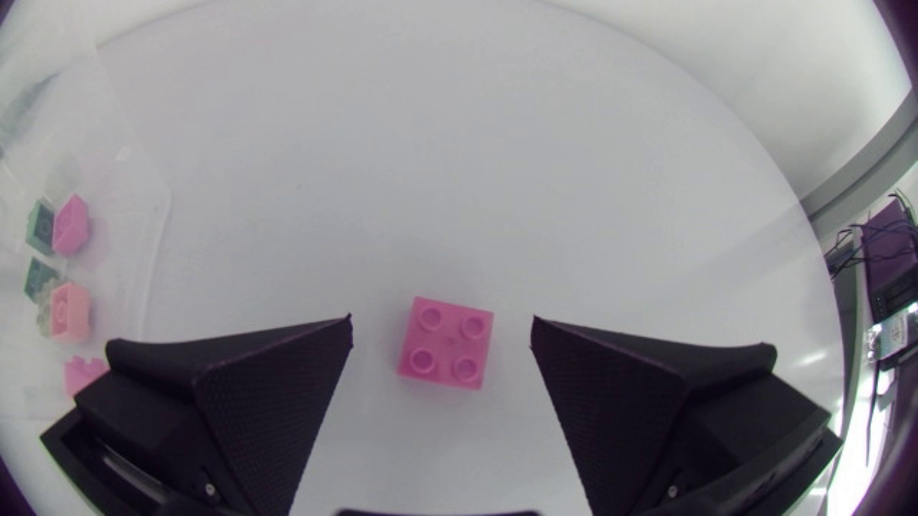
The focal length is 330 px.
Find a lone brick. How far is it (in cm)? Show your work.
Position in the image: (446, 341)
Edges: (405, 335), (487, 352)
Size in the image = √((487 − 405)² + (352 − 335)²) = 84 px
Actual size ≈ 3.2 cm
Distance from the camera = focal length × actual size / size in the image = 330 × 3.2 / 84 = 12.6 cm
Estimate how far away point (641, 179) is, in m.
0.185
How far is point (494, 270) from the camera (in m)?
0.149
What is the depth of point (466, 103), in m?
0.192
